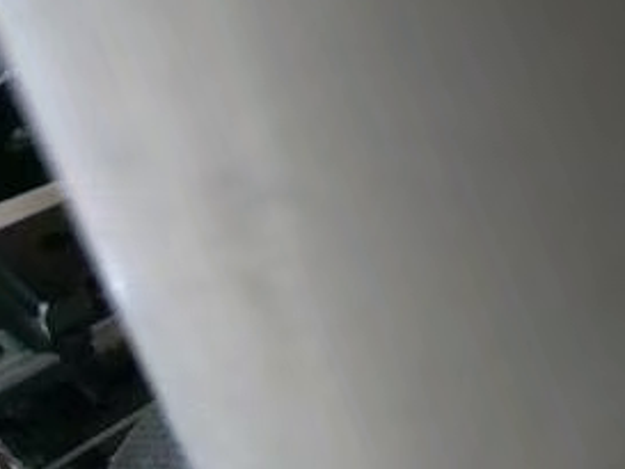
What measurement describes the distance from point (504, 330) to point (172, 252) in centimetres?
2.0

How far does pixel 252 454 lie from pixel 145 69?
0.028 m

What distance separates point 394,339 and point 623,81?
19 mm

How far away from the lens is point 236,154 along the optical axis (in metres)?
0.050

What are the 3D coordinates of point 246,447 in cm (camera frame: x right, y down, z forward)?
(-0.4, 1.4, 6.5)

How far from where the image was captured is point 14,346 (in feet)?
0.562

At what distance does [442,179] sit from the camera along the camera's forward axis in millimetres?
47

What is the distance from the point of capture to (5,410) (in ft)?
0.574

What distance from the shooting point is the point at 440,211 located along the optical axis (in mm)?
48

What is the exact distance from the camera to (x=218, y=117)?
0.050 metres

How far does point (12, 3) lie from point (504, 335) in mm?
34

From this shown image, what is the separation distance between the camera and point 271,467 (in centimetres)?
6.5

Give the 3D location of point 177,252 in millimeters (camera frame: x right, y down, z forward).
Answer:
(-8, 1, 57)

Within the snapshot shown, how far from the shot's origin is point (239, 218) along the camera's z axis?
0.052 metres

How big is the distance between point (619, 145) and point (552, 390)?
0.053 ft

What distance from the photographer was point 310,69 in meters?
0.046

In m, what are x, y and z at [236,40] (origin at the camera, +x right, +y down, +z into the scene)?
(-0.004, -0.010, 0.047)
